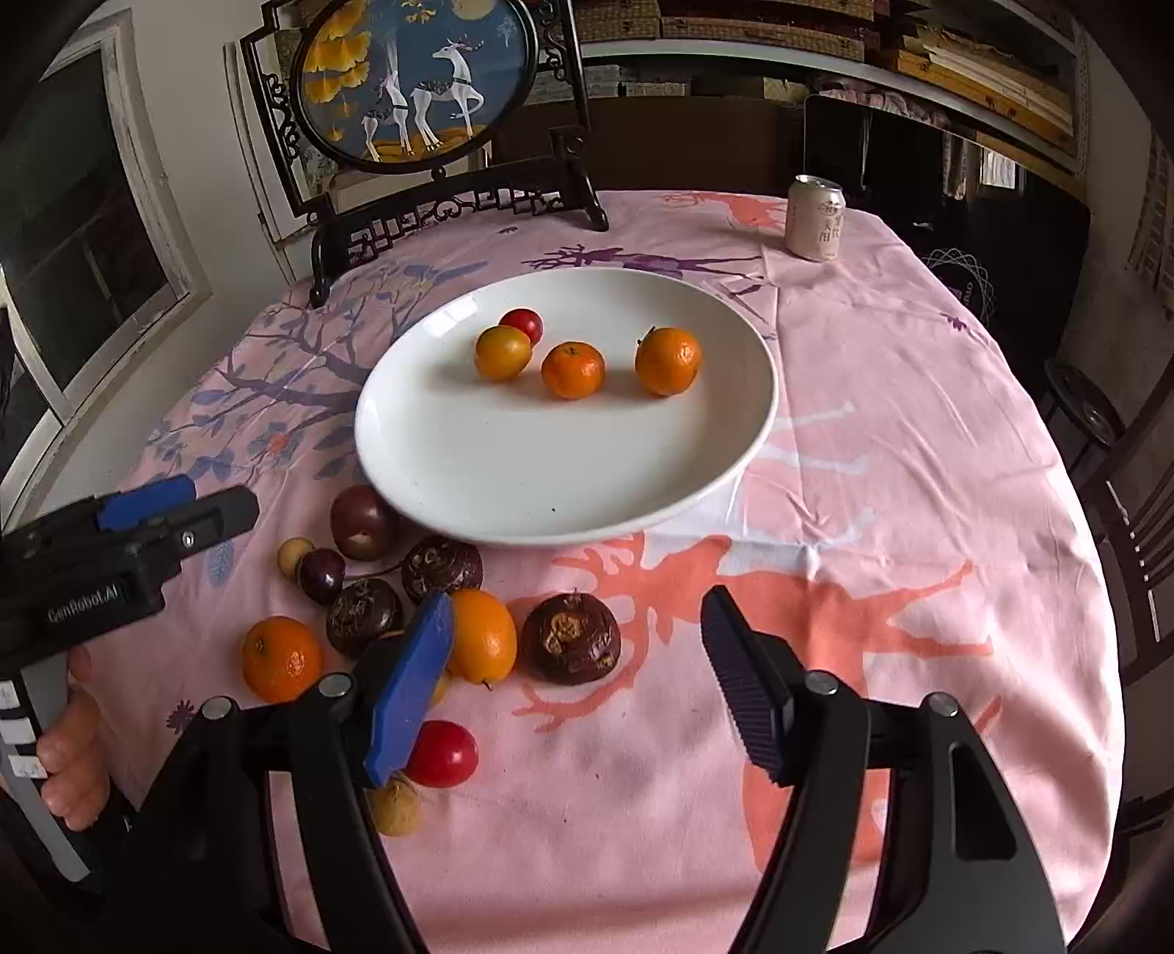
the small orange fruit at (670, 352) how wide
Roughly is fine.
Approx. 4 centimetres.
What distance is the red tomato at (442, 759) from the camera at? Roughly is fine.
Approx. 14 centimetres.
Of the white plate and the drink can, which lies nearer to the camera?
The white plate.
